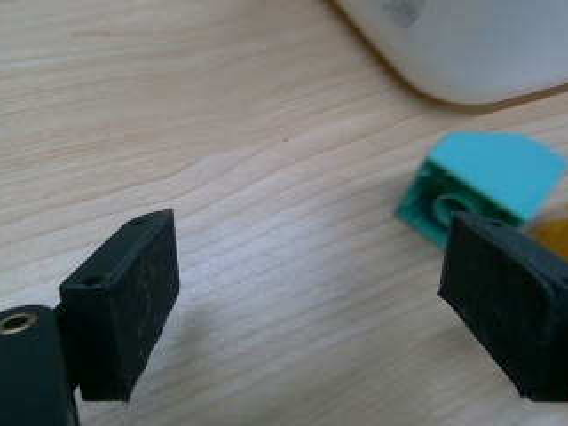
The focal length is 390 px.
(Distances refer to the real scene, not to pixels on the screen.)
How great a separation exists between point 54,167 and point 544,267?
14.9cm

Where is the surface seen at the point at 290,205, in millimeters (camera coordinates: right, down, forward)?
(2, -3, 135)

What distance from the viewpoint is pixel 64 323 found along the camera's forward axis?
0.209ft

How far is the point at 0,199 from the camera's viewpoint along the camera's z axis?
5.06 inches

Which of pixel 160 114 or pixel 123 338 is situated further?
pixel 160 114

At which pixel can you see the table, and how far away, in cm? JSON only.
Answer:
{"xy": [164, 134], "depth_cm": 14.9}

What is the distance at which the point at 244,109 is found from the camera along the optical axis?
0.16 m

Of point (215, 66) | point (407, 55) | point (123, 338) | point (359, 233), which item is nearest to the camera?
point (123, 338)

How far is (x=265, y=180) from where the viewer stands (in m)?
0.14

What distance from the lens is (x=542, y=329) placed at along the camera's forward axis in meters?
0.07

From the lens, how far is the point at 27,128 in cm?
14.6

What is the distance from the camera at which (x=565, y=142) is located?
161 millimetres

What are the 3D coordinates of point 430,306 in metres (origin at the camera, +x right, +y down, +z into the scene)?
(0.045, 0.029, 0.120)

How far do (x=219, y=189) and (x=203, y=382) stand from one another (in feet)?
0.21

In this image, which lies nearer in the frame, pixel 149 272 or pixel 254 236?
pixel 149 272

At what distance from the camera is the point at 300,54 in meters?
0.18

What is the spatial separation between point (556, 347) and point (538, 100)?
148mm

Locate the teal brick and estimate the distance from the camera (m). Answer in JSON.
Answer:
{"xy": [489, 174], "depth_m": 0.107}
